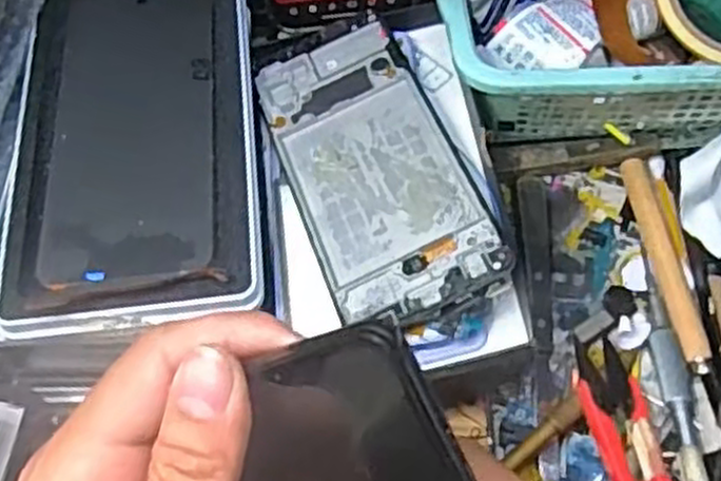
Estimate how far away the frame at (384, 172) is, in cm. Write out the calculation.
Opposite edges: (319, 44), (435, 314)
Physical span ≈ 12.7 cm
Span in pixels = √((435 - 319)² + (314 - 44)²) = 294 px
Focal length ≈ 830 px
Depth = focal length × physical span / span in pixels = 830 × 12.7 / 294 = 35.9 cm
